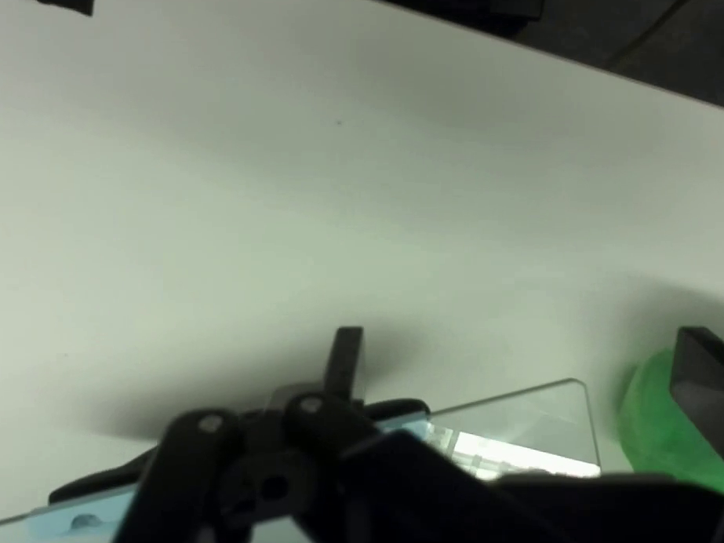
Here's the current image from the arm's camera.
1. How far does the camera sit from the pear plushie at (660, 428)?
0.210 metres.
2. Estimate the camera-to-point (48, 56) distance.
0.214 metres.
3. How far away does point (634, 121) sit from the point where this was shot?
0.214 metres.
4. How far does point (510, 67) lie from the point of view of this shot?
0.211 metres.
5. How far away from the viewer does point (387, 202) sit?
0.222 metres.
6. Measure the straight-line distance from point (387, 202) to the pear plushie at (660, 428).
0.134 metres.
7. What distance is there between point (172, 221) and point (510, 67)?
0.139 metres.
